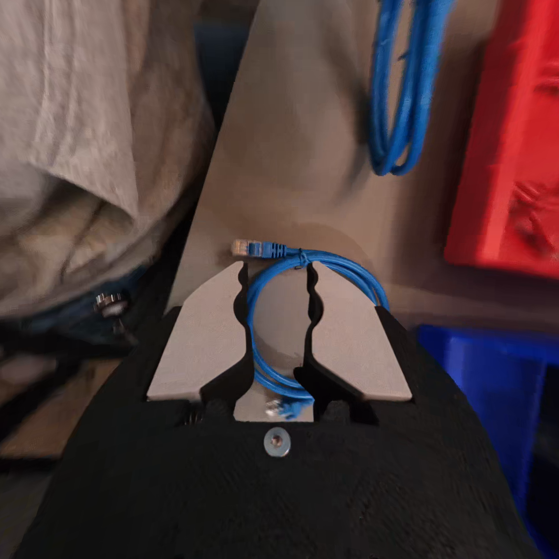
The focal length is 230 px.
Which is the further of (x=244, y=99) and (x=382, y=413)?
(x=244, y=99)

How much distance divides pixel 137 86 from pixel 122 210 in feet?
0.275

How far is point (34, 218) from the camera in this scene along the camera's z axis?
0.121 m

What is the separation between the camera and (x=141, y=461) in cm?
4.7

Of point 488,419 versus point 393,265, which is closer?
point 393,265

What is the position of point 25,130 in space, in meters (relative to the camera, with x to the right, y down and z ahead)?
(-0.095, -0.056, 0.088)

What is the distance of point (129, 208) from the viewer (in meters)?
0.130

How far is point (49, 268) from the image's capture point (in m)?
0.140

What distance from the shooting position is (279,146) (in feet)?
0.594

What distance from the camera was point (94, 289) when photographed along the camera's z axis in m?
0.217

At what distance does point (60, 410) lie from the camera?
0.876 m

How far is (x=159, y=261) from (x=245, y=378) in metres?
0.228

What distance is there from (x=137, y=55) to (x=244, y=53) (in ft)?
0.251

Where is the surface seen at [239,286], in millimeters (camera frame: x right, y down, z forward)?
(-18, 3, 104)

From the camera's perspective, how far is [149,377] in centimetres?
6.7

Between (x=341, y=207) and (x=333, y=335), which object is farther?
(x=341, y=207)

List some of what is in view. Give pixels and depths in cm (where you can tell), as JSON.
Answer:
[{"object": "red bin", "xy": [514, 151], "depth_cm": 14.7}, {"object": "coiled blue ethernet cord", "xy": [330, 260]}, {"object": "table", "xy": [287, 136], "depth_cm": 18.1}]

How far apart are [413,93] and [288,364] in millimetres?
187
